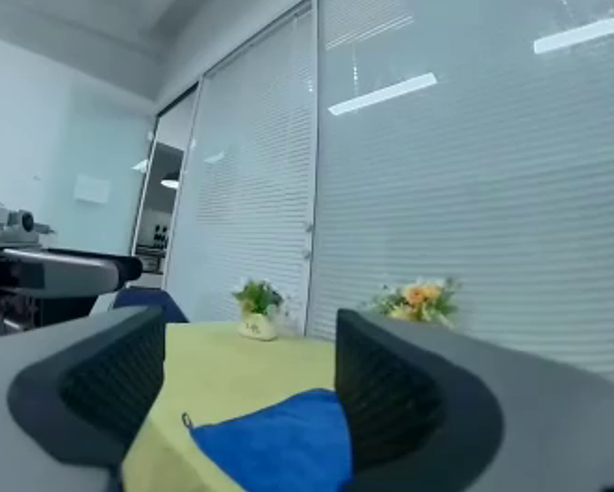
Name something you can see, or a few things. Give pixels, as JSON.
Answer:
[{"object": "towel", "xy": [286, 446]}]

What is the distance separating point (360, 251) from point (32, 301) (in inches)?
32.14

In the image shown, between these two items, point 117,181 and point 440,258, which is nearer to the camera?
point 440,258

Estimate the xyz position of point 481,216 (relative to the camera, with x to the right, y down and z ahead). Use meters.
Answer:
(0.442, -0.056, 0.683)

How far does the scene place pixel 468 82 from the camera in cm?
68.5

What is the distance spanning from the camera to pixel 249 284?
863mm

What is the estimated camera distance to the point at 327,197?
971 mm

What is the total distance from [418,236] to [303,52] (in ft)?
3.13

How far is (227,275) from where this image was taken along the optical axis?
124.7 centimetres

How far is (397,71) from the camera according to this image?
0.82 meters

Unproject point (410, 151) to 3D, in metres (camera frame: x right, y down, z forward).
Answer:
(0.316, -0.266, 0.799)

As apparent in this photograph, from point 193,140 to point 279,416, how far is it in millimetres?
1687

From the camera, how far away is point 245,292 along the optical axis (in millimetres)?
853

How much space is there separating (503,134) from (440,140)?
17.1 centimetres

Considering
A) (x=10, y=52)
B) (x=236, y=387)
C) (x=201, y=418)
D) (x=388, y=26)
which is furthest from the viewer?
(x=10, y=52)

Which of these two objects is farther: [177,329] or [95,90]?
[95,90]

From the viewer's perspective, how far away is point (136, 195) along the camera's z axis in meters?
2.16

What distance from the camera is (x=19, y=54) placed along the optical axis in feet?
3.85
